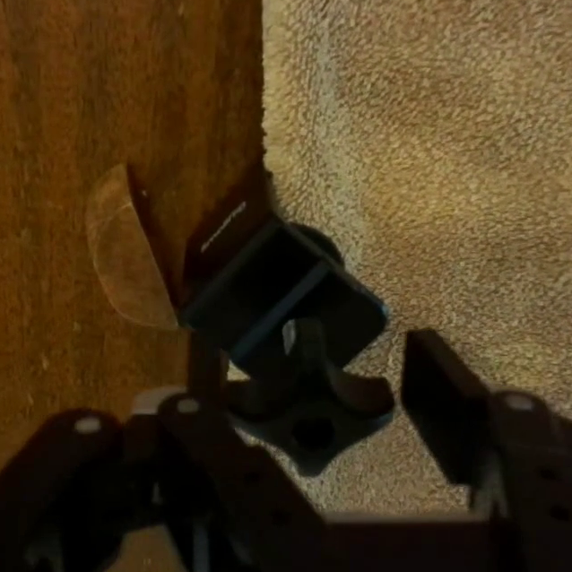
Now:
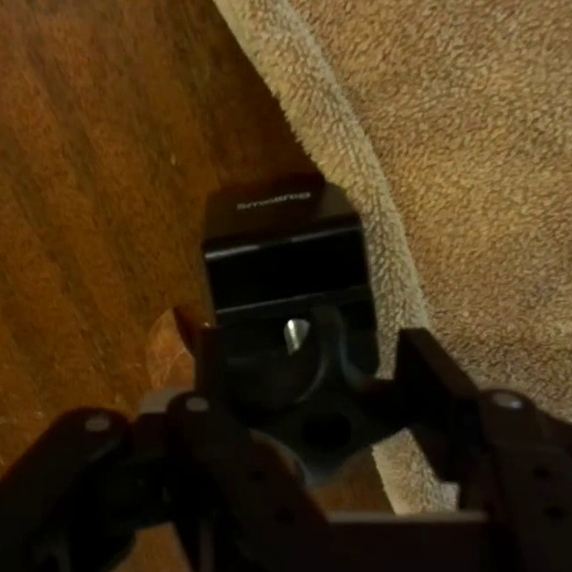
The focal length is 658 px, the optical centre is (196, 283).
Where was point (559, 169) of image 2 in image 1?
[516, 174]
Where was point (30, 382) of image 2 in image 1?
out of view
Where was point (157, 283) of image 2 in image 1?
[112, 131]
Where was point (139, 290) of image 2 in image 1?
[91, 131]
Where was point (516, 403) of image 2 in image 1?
on the gripper
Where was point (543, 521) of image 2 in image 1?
on the gripper
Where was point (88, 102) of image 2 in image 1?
out of view
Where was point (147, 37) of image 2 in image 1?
out of view
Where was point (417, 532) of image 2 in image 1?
on the gripper
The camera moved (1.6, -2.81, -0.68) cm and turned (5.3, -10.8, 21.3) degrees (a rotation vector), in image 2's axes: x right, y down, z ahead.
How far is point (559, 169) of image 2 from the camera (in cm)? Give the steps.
Same point in image 1: (516, 174)
Lens distortion: small
With the camera's turn undone = (516, 174) rotated by (-5.3, 10.8, -21.3) degrees = (616, 84)
Shift in y = 84 - 169 = -85 px
Pixels from centre = 84 - 283 = -199 px
Depth = (focal length × move down - pixels from centre × move ahead) / shift = (658 × (-2.81) - (-199) × (-0.68)) / (-85) = (-1848.98 - 135.32) / (-85) = -1984.3 / (-85) = 23.3 cm
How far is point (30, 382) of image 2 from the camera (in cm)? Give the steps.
Same point in image 1: out of view, so can't triangulate
Depth ≈ 28.1 cm
